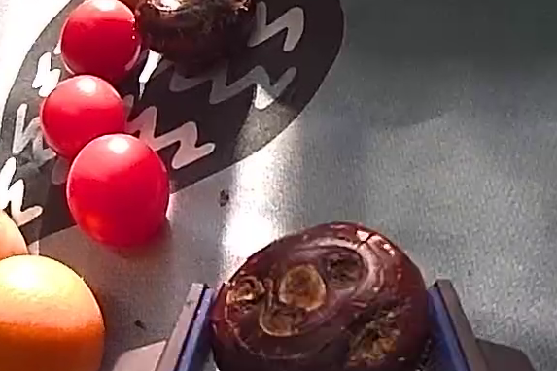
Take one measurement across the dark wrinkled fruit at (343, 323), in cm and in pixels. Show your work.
Actual span ≈ 4.2 cm
Opposite edges: (211, 323), (432, 323)
Span in the image = 432 − 211 = 221 px
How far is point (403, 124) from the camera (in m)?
0.17
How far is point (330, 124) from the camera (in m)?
0.17
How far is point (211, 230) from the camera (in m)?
0.16
